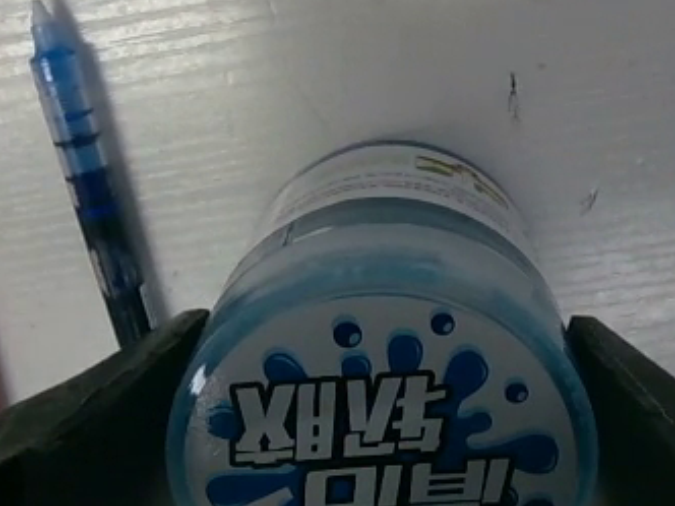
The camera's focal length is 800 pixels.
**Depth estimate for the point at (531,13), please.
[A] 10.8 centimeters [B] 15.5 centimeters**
B

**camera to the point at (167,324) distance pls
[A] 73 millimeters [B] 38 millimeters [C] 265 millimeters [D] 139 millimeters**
D

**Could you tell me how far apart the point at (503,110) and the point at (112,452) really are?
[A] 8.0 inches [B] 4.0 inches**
B

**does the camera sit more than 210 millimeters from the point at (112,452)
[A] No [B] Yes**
A

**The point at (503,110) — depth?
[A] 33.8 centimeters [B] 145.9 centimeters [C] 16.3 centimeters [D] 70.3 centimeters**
C

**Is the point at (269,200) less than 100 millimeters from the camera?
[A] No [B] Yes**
A

